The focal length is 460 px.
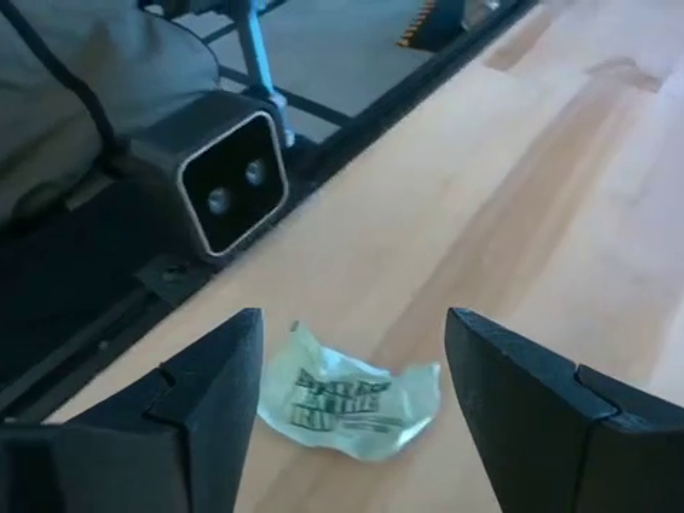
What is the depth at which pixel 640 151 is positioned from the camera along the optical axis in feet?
0.73

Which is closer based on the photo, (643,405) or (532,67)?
(643,405)

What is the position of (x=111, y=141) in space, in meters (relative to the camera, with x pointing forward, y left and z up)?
(0.439, 0.223, 0.111)

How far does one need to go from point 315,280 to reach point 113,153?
362 mm

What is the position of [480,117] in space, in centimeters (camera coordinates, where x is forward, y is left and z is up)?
(24.2, -7.1, 7.2)

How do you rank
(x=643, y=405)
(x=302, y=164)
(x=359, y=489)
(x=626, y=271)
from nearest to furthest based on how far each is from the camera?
(x=643, y=405)
(x=359, y=489)
(x=626, y=271)
(x=302, y=164)

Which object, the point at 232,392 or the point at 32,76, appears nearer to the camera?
the point at 232,392

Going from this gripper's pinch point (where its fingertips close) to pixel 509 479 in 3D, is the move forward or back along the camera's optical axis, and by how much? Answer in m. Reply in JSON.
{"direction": "back", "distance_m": 0.029}

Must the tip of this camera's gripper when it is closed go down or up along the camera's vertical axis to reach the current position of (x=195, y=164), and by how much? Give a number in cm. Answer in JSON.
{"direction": "up", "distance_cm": 4.6}

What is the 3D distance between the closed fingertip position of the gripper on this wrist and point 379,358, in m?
0.05

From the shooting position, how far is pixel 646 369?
15.0 centimetres

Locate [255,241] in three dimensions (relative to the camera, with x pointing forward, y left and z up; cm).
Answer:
(18.7, 3.5, 0.6)

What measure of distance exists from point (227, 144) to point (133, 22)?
43.6 cm

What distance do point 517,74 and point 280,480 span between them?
0.25 meters

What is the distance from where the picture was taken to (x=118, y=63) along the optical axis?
45.0 centimetres

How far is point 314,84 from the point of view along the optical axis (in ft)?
4.83

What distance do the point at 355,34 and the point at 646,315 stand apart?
1748 millimetres

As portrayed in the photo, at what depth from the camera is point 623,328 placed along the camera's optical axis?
160mm

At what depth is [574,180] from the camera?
8.24 inches

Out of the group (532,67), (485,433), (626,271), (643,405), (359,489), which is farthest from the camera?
(532,67)

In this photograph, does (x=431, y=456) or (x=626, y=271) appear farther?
(x=626, y=271)

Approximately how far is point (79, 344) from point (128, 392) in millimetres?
109

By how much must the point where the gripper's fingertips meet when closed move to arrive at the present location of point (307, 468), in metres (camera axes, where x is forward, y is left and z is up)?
(0.022, 0.015, -0.042)

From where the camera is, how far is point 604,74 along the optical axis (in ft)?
0.88

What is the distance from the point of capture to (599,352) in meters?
0.15

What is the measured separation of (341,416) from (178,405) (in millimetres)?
81

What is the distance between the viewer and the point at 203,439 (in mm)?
67
